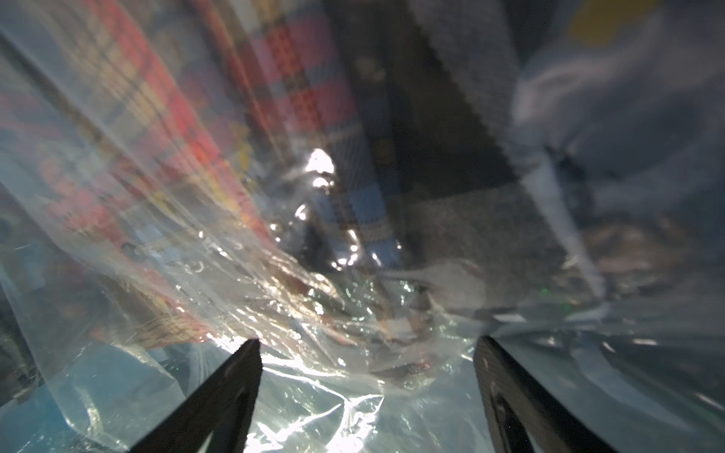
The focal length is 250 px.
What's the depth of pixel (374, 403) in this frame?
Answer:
14.3 centimetres
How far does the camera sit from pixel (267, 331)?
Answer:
13.8 centimetres
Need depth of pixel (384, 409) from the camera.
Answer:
14.2 centimetres
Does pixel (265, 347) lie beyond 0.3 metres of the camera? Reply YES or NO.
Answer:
NO
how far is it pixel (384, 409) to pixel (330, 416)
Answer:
4.1 centimetres
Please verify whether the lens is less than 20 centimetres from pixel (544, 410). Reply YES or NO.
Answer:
YES
